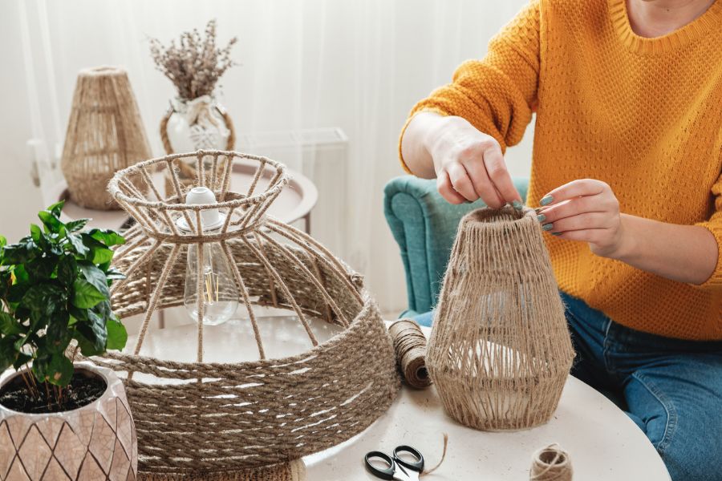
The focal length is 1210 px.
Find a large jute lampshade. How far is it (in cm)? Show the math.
Pixel: (102, 135)
Edges: (91, 208), (111, 66)
Size in pixels = √((111 - 91)² + (208 - 66)²) = 143 px
Physical size ≈ 24.2 cm
Distance = focal length × physical size / size in pixels = 1210 × 24.2 / 143 = 204.8 cm
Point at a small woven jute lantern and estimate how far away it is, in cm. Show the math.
Pixel: (500, 325)
Edges: (498, 210), (500, 430)
Size in pixels = √((500 - 498)² + (430 - 210)²) = 220 px
Physical size ≈ 26.0 cm
Distance = focal length × physical size / size in pixels = 1210 × 26.0 / 220 = 143.0 cm
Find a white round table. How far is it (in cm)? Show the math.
Pixel: (240, 181)
Edges: (52, 198), (317, 191)
Size in pixels = √((317 - 52)² + (198 - 191)²) = 265 px
Physical size ≈ 46.8 cm
Distance = focal length × physical size / size in pixels = 1210 × 46.8 / 265 = 213.7 cm
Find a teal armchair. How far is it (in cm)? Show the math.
Pixel: (425, 235)
Edges: (420, 321), (430, 180)
Size in pixels = √((430 - 420)² + (321 - 180)²) = 141 px
Physical size ≈ 23.3 cm
Distance = focal length × physical size / size in pixels = 1210 × 23.3 / 141 = 200.0 cm
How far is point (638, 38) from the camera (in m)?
1.722
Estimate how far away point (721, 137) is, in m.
1.672
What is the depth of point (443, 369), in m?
1.451
